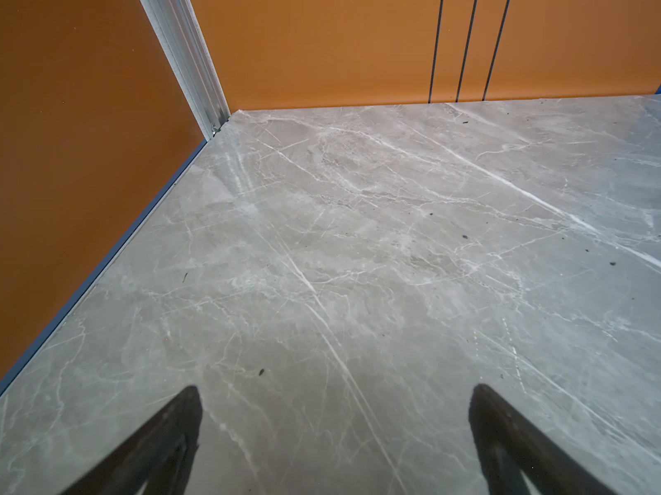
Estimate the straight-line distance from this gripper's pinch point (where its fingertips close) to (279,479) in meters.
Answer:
0.079

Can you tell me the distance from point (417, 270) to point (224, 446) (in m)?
0.157

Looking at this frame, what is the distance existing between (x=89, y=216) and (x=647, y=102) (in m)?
0.622

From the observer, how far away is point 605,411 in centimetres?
13.6

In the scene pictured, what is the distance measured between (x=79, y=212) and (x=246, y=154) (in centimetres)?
17.5

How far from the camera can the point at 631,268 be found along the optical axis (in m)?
0.182

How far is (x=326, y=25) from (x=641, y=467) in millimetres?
459

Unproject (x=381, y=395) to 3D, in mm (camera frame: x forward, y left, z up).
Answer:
(157, -29, -78)

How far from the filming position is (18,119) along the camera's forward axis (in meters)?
0.239

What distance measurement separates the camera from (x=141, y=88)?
0.351 m

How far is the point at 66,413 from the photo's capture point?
0.578 feet

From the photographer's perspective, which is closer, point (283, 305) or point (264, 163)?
point (283, 305)

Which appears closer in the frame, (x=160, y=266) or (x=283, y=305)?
(x=283, y=305)

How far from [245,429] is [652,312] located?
0.821ft

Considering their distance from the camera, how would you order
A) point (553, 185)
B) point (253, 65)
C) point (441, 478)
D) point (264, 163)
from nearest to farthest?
point (441, 478)
point (553, 185)
point (264, 163)
point (253, 65)

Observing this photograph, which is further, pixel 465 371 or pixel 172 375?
pixel 172 375

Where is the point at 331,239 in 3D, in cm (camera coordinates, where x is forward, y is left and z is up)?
(23.6, -0.1, 0.7)

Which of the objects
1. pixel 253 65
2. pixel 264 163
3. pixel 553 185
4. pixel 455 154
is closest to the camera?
pixel 553 185

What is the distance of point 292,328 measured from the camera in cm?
19.0

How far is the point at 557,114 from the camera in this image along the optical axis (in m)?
0.310

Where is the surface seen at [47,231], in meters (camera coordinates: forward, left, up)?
(0.259, 0.254, 0.013)

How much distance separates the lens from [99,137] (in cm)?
30.3

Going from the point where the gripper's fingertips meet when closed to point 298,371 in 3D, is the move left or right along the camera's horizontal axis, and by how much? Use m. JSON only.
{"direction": "left", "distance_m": 0.022}

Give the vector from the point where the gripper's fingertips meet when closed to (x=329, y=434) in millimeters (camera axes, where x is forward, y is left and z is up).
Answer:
(54, 3, -43)

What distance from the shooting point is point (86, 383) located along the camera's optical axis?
187mm

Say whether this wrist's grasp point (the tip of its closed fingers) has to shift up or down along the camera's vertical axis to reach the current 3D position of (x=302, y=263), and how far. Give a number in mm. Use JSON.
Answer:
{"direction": "up", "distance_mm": 38}

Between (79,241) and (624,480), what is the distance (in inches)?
16.76
